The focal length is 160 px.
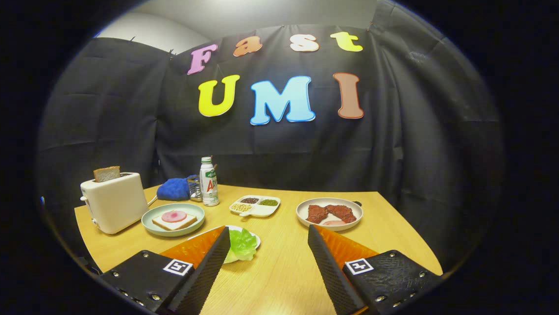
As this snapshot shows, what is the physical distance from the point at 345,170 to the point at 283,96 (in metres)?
0.466

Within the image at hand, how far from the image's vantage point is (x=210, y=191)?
0.449 m

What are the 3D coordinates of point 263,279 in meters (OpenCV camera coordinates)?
(-0.019, 0.197, 0.161)

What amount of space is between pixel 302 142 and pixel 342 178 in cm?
24.7

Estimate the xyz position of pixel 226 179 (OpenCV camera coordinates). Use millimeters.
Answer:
(-266, 128, 771)

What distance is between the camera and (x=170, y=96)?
760mm

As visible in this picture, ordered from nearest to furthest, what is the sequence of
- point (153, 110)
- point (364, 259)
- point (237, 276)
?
1. point (364, 259)
2. point (237, 276)
3. point (153, 110)

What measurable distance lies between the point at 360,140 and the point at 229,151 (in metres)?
0.605

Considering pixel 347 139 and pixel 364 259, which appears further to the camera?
pixel 347 139

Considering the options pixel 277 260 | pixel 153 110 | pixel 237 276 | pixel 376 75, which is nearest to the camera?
pixel 237 276

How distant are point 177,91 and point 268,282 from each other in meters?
1.129

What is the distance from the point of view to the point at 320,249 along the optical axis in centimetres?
9.5

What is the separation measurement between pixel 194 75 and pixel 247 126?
24.00 inches

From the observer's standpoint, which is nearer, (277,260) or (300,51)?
(277,260)

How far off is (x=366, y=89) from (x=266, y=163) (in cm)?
58.7

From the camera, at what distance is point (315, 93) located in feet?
2.139

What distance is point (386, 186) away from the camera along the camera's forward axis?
1.893ft

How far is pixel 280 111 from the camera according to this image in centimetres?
69.5

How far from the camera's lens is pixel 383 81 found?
50.4cm

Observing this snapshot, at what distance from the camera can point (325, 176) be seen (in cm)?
66.6

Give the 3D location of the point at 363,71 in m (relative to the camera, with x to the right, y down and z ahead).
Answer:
(0.372, -0.435, 0.537)

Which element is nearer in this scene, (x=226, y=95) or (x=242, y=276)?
(x=242, y=276)

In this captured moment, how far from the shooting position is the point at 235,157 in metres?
0.755
